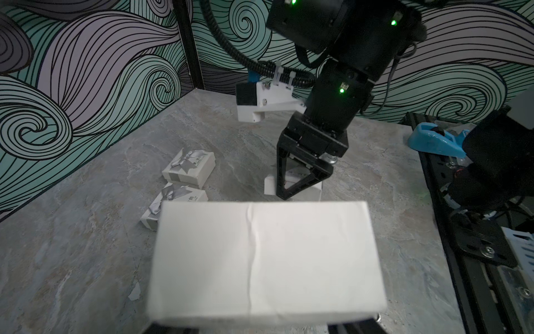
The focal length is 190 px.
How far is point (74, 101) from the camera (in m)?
0.428
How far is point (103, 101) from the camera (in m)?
0.476
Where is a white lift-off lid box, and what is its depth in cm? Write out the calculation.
Position in the image: (253, 265)
Endpoints: (152, 264), (379, 264)
Span in pixels = 379 - 152 = 227 px
Real span ≈ 7.4 cm
Depth = focal length * real span / span in pixels = 190 * 7.4 / 227 = 6.2 cm
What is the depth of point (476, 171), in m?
0.290
